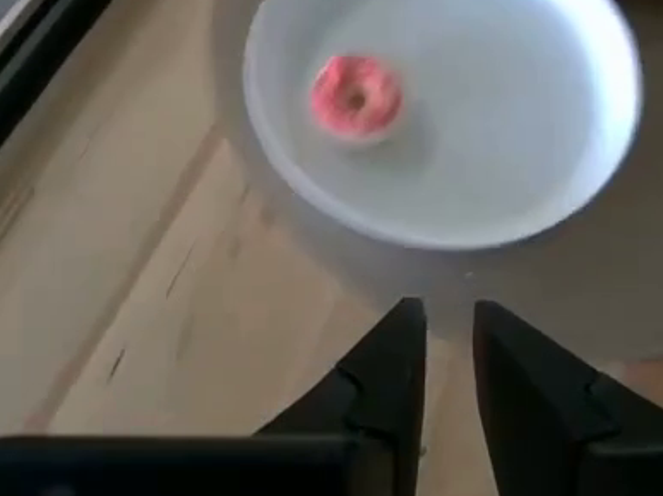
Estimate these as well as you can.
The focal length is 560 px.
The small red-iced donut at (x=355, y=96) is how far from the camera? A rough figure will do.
28 centimetres
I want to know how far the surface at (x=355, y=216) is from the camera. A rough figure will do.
27 centimetres
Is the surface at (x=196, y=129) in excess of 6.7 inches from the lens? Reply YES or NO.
YES
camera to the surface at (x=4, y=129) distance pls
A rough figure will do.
31 centimetres
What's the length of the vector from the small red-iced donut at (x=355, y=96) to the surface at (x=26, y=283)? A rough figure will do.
18 centimetres
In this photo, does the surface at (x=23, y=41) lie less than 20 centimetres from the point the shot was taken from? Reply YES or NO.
NO
